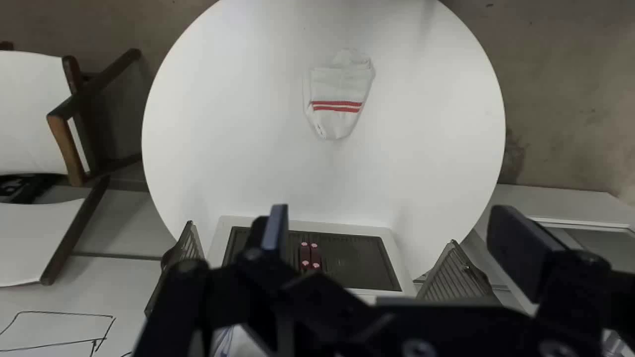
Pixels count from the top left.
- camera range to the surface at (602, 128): 1639 mm
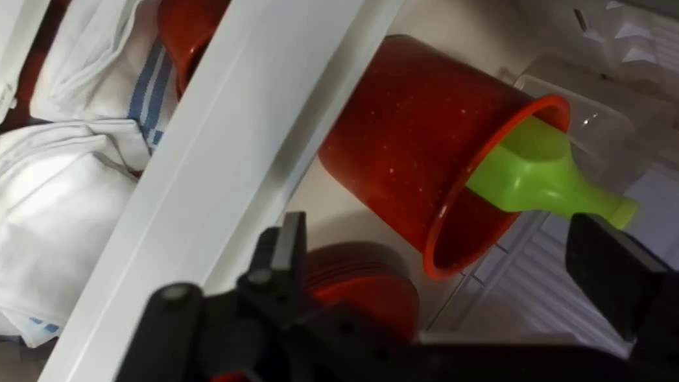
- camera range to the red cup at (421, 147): 188 mm
